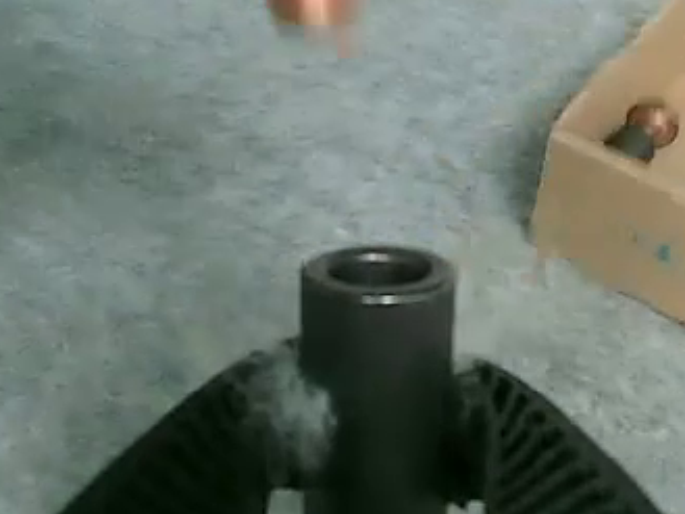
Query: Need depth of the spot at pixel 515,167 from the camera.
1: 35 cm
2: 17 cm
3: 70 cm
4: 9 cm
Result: 1
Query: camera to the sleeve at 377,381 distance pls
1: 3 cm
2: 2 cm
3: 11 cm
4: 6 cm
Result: 3
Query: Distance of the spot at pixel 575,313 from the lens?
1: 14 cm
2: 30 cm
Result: 2
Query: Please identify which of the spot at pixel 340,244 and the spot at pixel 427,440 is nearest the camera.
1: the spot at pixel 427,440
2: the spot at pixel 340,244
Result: 1
